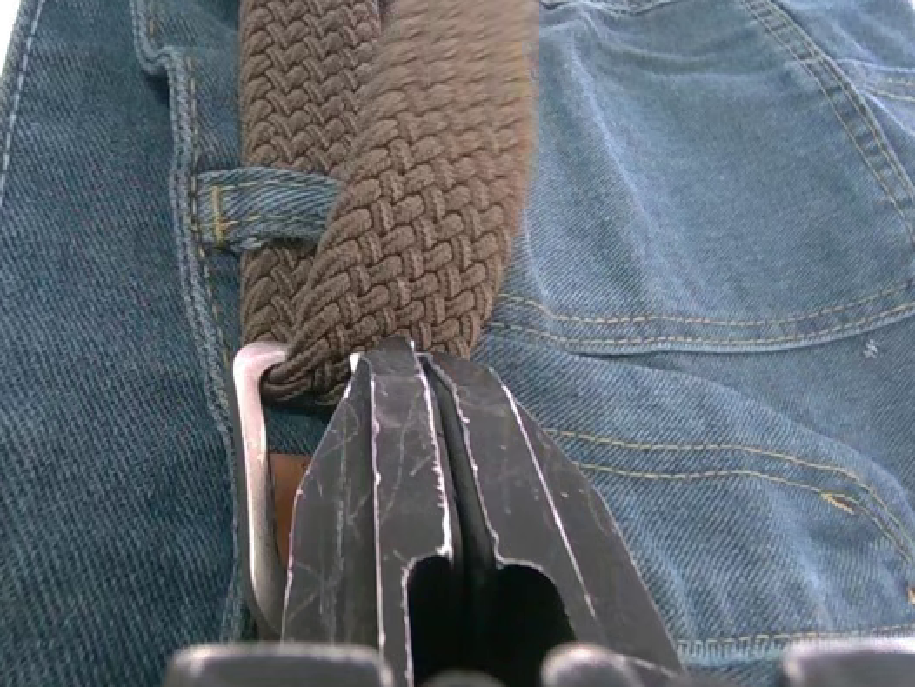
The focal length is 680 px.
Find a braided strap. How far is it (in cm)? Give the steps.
Position in the image: (409, 261)
Opposite edges: (357, 116), (526, 182)
Span in the image = sqrt((526 - 357)^2 + (182 - 116)^2) = 181 px
Physical span ≈ 2.9 cm
Depth = focal length * physical span / span in the image = 680 * 2.9 / 181 = 10.9 cm
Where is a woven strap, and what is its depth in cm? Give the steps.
Position in the image: (416, 113)
Opposite edges: (242, 135), (533, 139)
Span in the image = sqrt((533 - 242)^2 + (139 - 135)^2) = 291 px
Physical span ≈ 4.9 cm
Depth = focal length * physical span / span in the image = 680 * 4.9 / 291 = 11.5 cm
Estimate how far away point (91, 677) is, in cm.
7.6
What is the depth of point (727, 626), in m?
0.116
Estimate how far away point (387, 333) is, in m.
0.098
